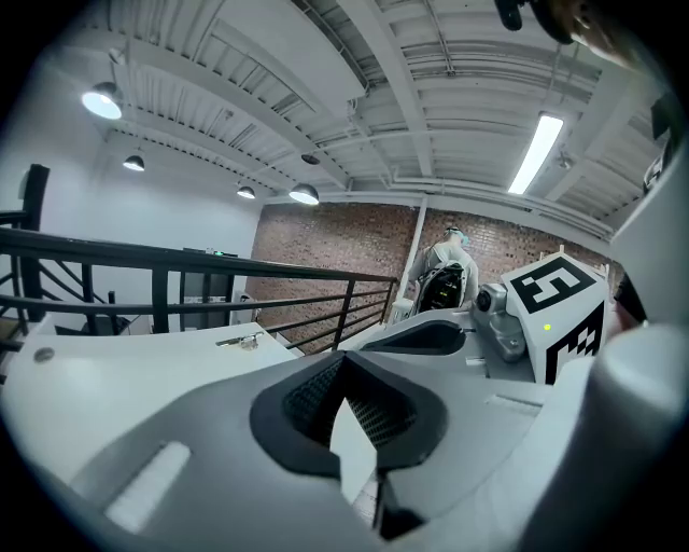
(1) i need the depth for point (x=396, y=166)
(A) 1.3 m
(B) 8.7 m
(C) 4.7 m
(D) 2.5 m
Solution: D
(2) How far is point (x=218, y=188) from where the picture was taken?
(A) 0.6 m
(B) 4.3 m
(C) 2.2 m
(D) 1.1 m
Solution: B
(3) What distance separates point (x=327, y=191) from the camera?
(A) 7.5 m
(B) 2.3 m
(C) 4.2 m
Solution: C
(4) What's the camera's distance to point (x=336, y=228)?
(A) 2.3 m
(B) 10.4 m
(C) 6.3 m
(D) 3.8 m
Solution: D
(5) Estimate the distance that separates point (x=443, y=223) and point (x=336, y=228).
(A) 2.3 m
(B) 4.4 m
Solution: A
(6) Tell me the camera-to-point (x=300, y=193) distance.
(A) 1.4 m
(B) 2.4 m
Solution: B
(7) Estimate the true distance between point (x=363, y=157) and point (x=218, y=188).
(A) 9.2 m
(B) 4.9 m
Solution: B
